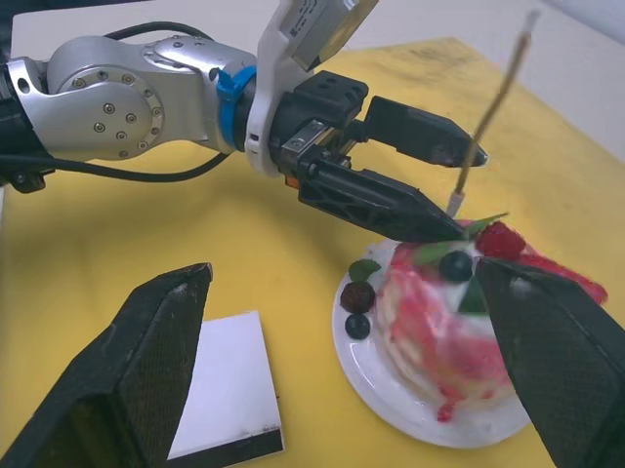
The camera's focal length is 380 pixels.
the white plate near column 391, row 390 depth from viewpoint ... 8.0 in
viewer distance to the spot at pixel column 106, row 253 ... 10.1 in
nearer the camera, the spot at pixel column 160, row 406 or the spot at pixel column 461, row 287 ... The spot at pixel column 160, row 406
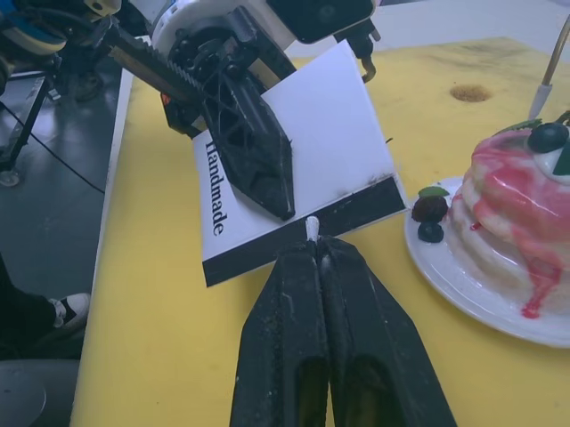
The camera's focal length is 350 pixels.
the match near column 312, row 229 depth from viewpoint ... 4.5 in
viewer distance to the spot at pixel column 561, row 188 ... 5.7 in
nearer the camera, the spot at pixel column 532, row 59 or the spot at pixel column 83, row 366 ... The spot at pixel column 83, row 366
